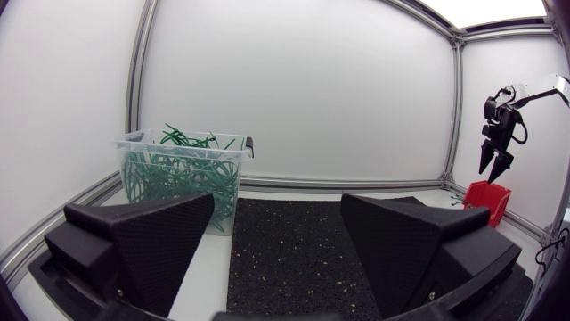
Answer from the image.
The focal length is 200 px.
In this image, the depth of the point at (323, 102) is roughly 625 mm.
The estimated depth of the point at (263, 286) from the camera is 231 mm.
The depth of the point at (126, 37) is 407 mm.
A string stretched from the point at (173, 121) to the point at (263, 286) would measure 534 mm.
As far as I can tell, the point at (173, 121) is 575 mm from the camera.
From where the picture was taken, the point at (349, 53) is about 603 mm away.
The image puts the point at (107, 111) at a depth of 404 mm.
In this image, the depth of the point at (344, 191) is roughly 647 mm.
